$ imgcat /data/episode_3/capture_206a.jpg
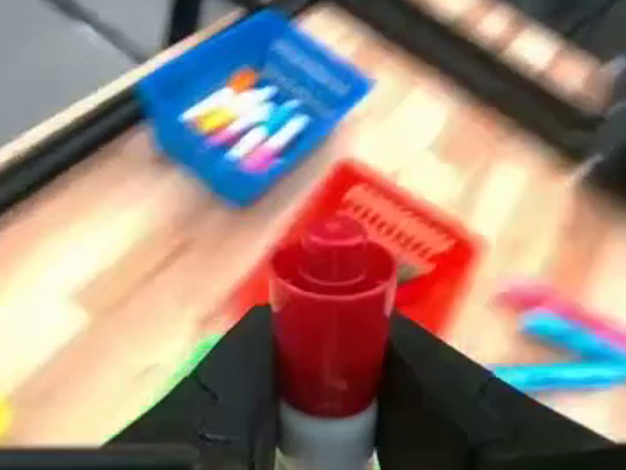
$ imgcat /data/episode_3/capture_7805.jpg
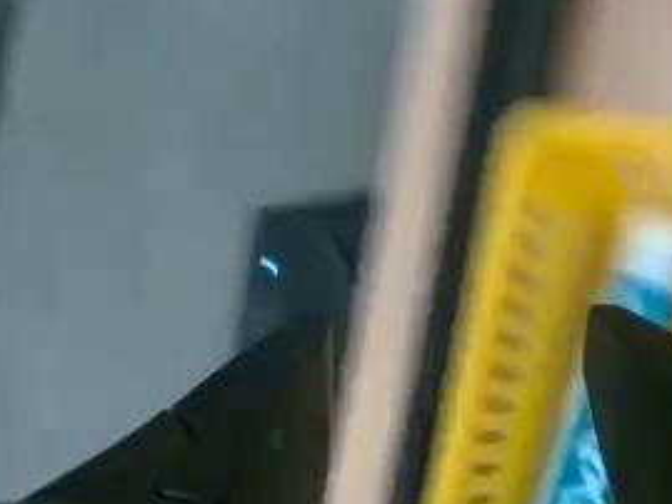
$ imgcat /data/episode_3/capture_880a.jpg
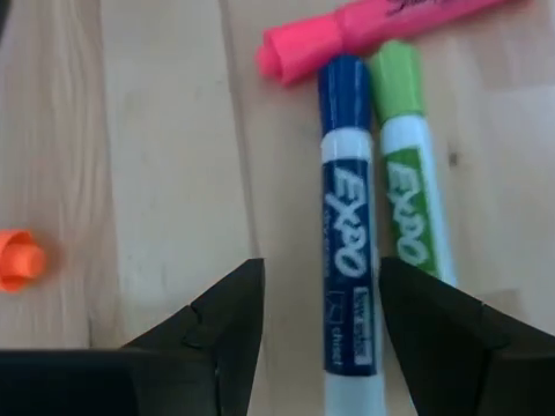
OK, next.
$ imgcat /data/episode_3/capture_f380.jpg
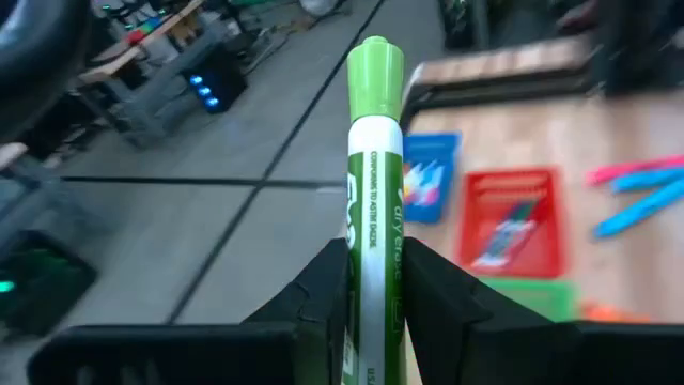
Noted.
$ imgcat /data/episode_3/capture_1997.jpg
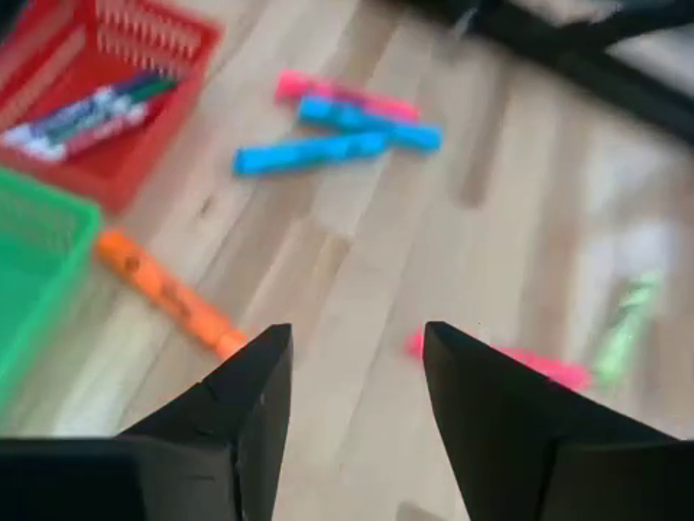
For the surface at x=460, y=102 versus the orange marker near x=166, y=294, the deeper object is the surface at x=460, y=102.
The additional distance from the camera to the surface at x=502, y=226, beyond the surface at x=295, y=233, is 6 cm.
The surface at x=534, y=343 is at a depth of 35 cm.
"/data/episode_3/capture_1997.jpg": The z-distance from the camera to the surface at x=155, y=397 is 26 cm.
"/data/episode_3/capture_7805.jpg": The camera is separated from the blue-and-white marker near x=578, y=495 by 18 cm.
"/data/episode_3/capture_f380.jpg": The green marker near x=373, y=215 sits 9 cm from the camera.
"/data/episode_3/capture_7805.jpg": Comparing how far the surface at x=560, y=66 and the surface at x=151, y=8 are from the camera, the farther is the surface at x=151, y=8.
